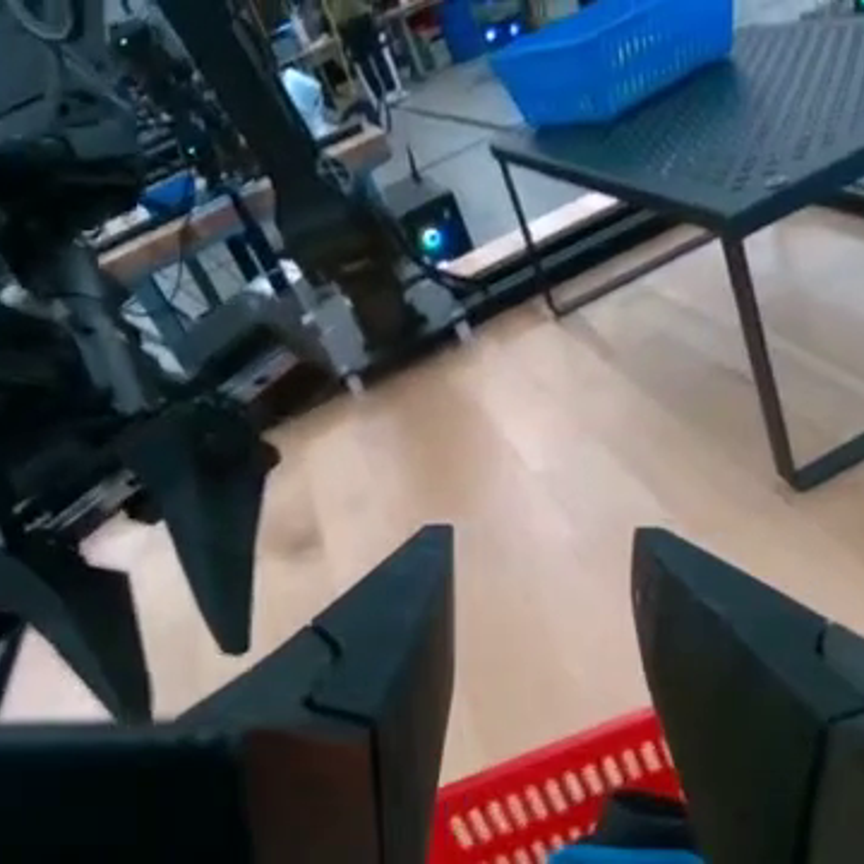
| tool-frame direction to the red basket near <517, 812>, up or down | down |
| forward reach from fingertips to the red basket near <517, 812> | 108 mm |
